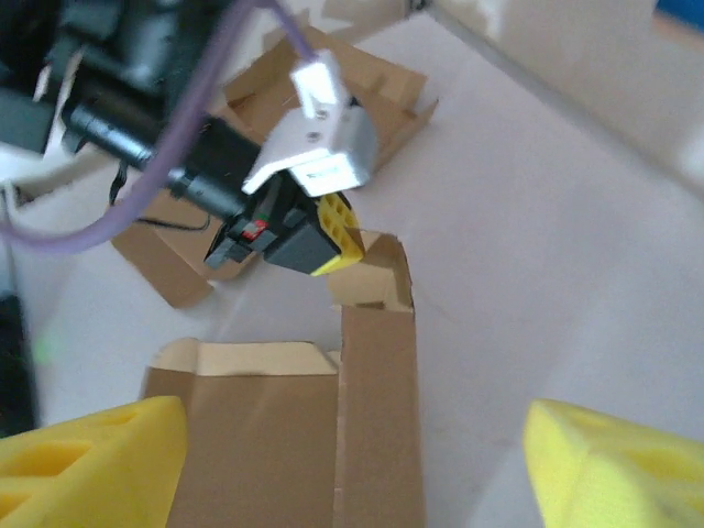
Move the end effector until it points at the box seen at (304, 435) — how far in each direction, sideways and vertical? I need it in cm. Use a full sentence. Pointing the fingers straight at the box seen at (304, 435) calls for a shift of 4.6 centimetres left and 25.2 centimetres down.
How much more forward travel do the fingers need to be level with the box seen at (304, 435)? I need it in cm. Use a full sentence. Along the tool axis, the box seen at (304, 435) sits beyond the tool tip by 21.9 centimetres.
